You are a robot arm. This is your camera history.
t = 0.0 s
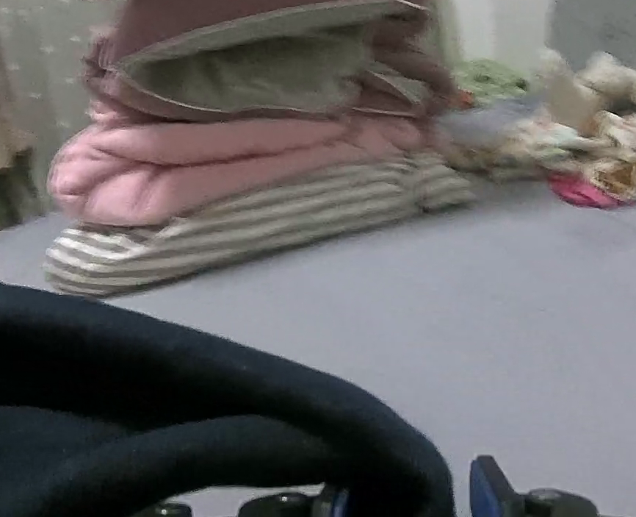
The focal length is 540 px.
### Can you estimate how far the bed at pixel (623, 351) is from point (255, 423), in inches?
~14.6 inches

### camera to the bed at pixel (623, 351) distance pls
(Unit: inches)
~15.0 inches

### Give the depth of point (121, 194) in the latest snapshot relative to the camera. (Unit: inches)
~29.5 inches

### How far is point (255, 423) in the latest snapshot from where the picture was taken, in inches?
~4.5 inches

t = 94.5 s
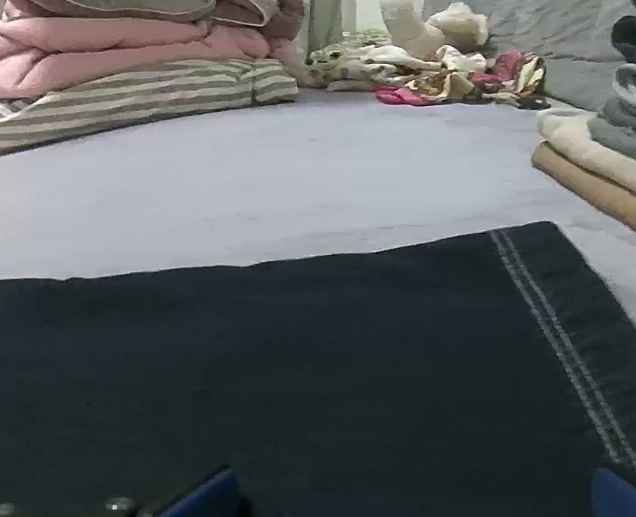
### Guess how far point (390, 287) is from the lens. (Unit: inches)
~9.3 inches

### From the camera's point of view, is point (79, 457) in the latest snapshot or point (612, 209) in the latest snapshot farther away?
Point (612, 209) in the latest snapshot

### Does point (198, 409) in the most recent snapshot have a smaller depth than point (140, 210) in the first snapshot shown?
Yes

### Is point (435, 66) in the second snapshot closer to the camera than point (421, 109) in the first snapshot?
No

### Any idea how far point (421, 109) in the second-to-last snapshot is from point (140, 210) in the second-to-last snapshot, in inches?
~17.2 inches

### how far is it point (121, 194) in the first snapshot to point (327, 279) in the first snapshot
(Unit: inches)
~13.3 inches

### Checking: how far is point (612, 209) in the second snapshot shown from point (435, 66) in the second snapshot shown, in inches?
~26.1 inches

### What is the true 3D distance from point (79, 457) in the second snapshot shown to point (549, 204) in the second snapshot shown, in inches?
~13.8 inches

